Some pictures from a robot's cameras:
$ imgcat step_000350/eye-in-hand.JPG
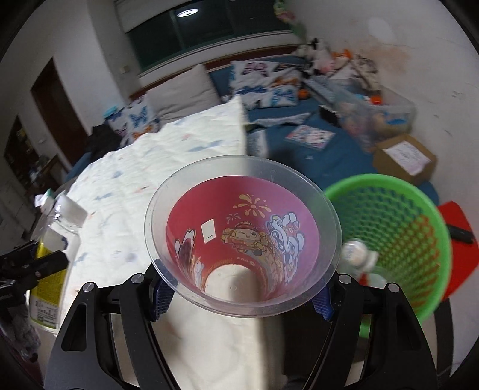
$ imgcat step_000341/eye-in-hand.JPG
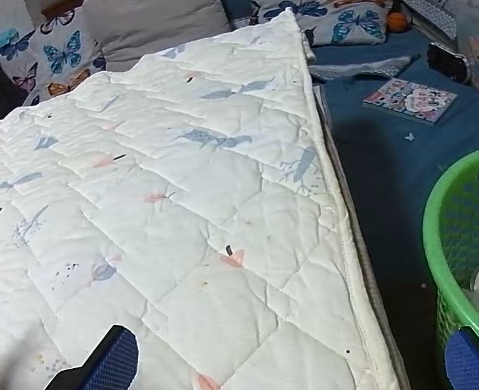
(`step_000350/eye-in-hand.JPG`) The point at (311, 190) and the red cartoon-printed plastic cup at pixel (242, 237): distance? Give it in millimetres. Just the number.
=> 58
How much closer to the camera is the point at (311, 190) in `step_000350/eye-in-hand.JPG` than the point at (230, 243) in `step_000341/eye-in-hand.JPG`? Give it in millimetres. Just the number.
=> 184
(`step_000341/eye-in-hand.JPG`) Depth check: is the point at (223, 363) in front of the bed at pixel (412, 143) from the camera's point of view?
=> Yep.
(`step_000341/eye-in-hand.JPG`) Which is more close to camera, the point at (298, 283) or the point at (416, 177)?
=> point at (298, 283)
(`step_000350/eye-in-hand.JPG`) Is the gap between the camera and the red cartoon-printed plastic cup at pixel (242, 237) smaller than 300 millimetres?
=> Yep.
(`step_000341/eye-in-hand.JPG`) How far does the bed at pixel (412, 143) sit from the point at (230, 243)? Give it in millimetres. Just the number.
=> 661
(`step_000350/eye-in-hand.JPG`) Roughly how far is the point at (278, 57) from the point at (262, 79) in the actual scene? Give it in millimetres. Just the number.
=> 328
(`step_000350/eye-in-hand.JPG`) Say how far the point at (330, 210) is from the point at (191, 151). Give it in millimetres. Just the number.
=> 381
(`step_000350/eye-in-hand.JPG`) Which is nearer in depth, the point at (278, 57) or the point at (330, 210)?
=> point at (330, 210)
